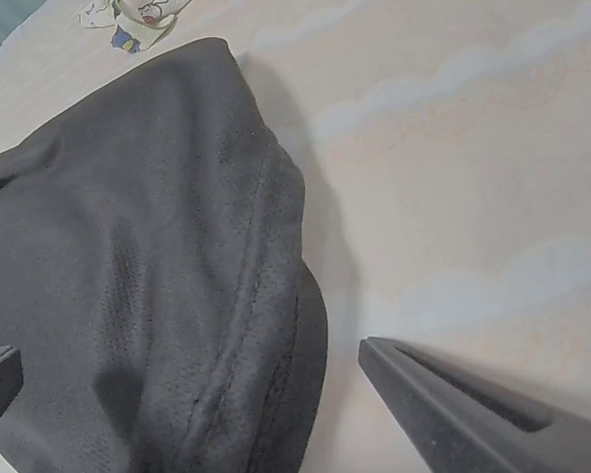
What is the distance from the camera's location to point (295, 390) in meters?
0.102

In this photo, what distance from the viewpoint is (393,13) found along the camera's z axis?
0.516ft

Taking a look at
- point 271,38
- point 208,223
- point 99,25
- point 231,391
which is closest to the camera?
point 231,391

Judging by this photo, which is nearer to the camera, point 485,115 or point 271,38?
point 485,115

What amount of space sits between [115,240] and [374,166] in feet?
0.316

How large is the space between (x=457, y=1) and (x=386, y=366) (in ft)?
0.485

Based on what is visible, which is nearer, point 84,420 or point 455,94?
point 84,420

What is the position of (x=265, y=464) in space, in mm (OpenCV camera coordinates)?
(-5, 61, 95)

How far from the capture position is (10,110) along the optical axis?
16.47 inches

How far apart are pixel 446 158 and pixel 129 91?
151 millimetres

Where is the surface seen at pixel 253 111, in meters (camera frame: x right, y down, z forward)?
(-0.014, -0.046, 0.132)

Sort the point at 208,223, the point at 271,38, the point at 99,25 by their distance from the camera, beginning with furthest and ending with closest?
1. the point at 99,25
2. the point at 271,38
3. the point at 208,223

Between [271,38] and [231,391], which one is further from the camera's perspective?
[271,38]

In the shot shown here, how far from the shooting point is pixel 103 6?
1.202 feet

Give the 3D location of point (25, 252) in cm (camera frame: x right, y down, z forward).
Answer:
(-12.9, 1.3, 15.1)

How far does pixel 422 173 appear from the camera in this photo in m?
0.120

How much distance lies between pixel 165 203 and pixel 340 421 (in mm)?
88

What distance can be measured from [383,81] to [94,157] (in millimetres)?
141

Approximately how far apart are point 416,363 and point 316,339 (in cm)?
3.0

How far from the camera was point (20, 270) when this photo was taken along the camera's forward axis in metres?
0.146

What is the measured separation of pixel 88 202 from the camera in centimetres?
14.6

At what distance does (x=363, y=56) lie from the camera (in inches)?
6.08

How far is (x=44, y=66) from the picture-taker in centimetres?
44.1
